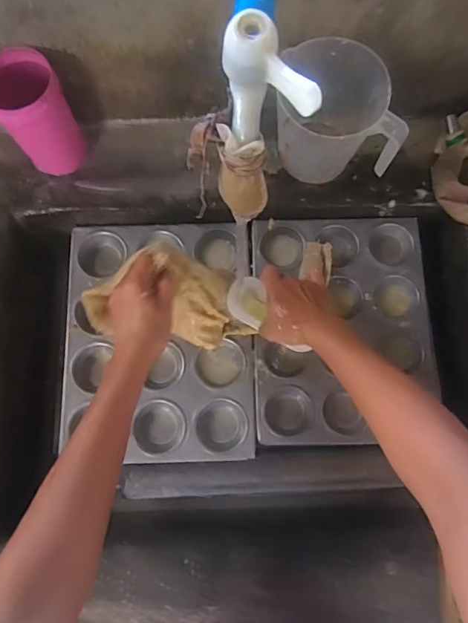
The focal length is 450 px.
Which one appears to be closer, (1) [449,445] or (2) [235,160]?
(2) [235,160]

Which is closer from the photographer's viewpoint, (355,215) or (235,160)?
(235,160)

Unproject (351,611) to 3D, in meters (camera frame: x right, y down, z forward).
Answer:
(0.137, 0.351, 0.515)

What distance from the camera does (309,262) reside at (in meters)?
0.610

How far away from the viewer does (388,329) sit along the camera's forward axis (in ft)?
1.976

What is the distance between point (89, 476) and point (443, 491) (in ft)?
0.922

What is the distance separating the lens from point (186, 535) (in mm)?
529

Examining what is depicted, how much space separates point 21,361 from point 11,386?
4.1 centimetres

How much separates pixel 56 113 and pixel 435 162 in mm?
505

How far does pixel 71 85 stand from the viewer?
1.891 ft

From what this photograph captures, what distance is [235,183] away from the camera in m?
0.298

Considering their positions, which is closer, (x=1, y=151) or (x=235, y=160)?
(x=235, y=160)

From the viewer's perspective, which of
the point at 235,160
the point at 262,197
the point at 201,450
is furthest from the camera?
the point at 201,450

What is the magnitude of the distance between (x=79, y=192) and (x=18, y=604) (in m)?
0.500

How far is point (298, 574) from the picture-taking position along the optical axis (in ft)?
1.706

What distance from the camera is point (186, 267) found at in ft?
1.759

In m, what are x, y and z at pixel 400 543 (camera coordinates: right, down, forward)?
(0.196, 0.275, 0.521)

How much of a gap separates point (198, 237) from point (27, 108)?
265 mm

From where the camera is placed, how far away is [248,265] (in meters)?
0.642

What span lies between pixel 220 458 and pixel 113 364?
0.240 metres

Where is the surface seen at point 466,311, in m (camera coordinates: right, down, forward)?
(0.317, 0.000, 0.606)

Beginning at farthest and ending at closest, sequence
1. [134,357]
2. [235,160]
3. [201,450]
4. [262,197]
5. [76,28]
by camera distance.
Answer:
[201,450], [76,28], [134,357], [262,197], [235,160]

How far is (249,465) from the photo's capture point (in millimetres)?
648
